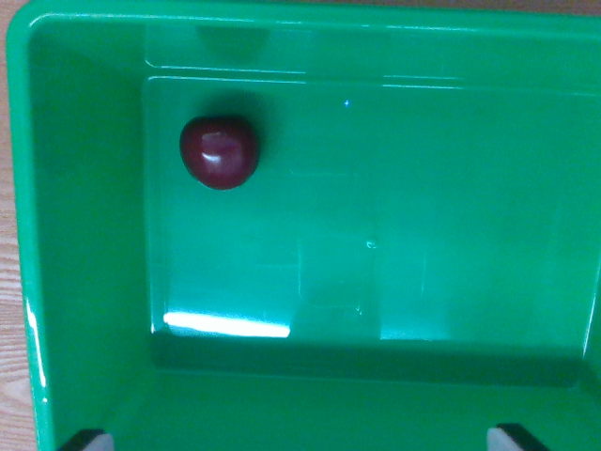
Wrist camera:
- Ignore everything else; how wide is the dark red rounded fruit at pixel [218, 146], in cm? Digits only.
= 5.1
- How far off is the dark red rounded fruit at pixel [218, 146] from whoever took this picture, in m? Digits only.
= 0.377
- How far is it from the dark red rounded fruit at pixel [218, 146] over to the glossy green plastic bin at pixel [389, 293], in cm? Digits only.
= 17.3
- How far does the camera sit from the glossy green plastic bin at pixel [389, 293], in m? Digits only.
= 0.442
